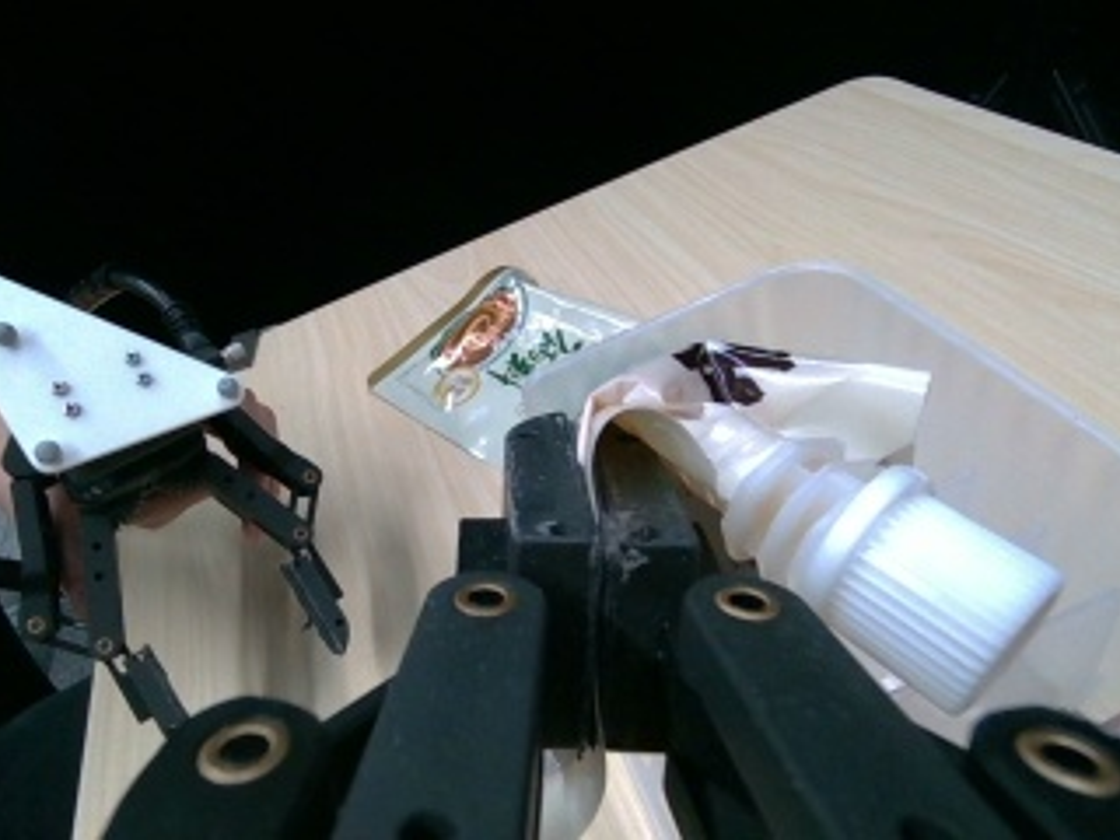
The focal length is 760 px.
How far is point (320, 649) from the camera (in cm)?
33.2
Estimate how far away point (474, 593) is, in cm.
7.2
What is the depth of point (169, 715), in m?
0.256
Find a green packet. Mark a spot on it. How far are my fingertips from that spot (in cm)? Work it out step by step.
Where the fingertips would meet: pixel (556, 464), depth ≈ 11.2 cm
Green packet: pixel (516, 323), depth ≈ 43.5 cm
Forward = object depth - fingertip depth = 43.5 - 11.2 = 32.3 cm
Right of the fingertips ≈ 0.2 cm
Down from the fingertips ≈ -6.1 cm
Distance = √(forward² + right² + down²) = √(32.3² + 0.2² + (-6.1)²) = 32.9 cm
